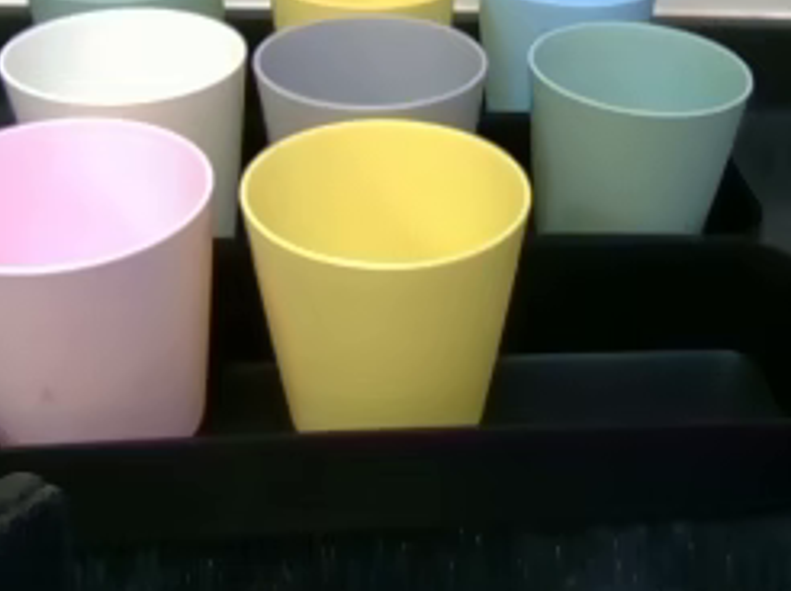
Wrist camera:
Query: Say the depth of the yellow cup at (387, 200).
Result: 0.328m.
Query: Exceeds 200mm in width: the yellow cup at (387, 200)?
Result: Nope.
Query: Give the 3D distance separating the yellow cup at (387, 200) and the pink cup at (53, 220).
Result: 0.099m.
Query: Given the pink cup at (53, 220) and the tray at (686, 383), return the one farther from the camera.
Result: The tray.
